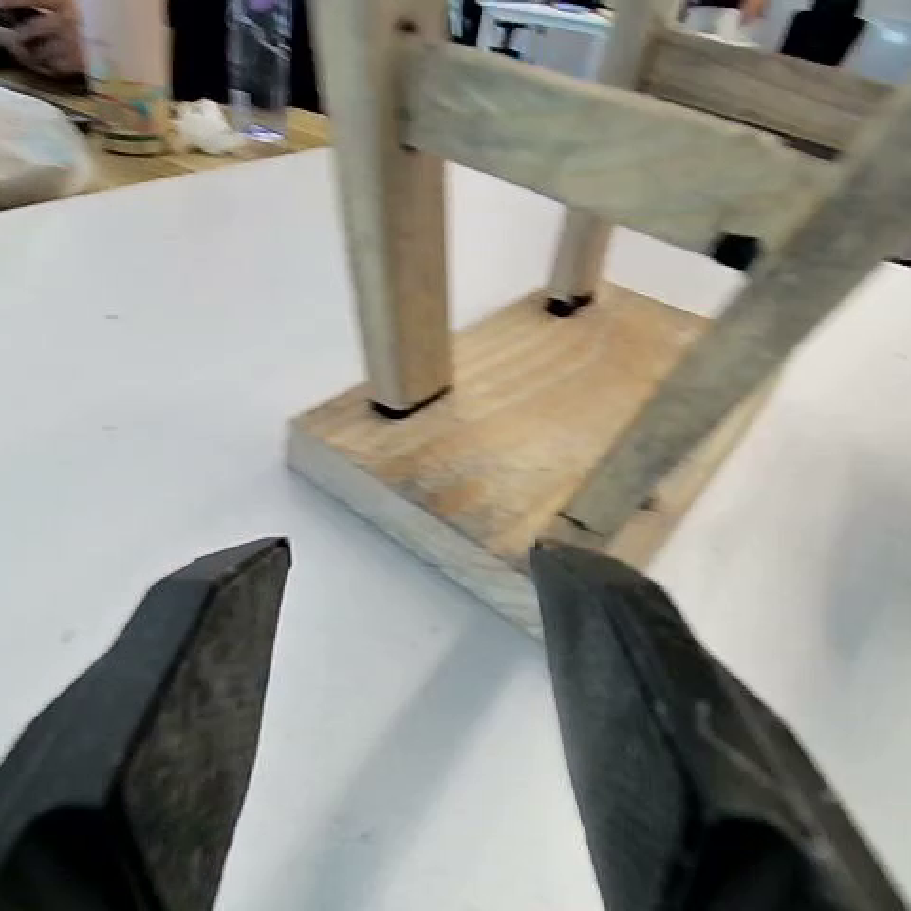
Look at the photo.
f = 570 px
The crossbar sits 12.0 cm from the camera.
